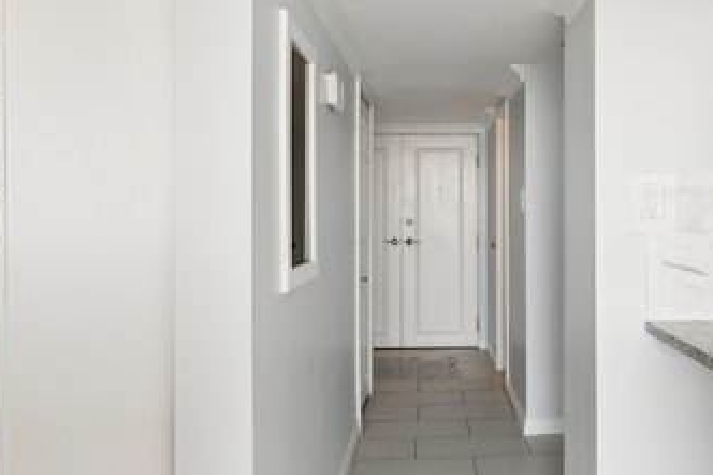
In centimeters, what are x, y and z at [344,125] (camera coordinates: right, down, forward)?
(-5, -57, 393)

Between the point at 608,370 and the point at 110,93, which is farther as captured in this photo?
the point at 608,370

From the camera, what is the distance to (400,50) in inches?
153

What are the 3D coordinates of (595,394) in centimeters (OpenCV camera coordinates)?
(81, 53, 252)

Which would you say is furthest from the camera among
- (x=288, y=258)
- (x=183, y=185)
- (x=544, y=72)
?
(x=544, y=72)

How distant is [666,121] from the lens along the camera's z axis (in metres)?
2.46

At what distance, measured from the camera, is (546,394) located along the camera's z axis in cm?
438

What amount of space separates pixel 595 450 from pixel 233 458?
4.29 feet

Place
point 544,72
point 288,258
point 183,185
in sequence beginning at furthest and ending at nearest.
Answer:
point 544,72
point 288,258
point 183,185

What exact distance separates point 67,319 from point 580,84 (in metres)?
1.86

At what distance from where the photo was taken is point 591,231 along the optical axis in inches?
99.7

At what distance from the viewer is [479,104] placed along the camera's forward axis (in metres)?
5.83

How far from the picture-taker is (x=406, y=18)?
10.5 feet

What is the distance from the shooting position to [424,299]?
7.21 metres

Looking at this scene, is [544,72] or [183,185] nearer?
[183,185]

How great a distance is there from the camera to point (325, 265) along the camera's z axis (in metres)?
3.21

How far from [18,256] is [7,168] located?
0.69 ft

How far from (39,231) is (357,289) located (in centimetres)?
277

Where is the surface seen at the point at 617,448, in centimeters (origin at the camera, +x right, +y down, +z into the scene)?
(89, 72, 252)

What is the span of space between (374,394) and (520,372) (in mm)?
1209

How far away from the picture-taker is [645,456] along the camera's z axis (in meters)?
2.52

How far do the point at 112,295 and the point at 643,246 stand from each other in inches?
64.1
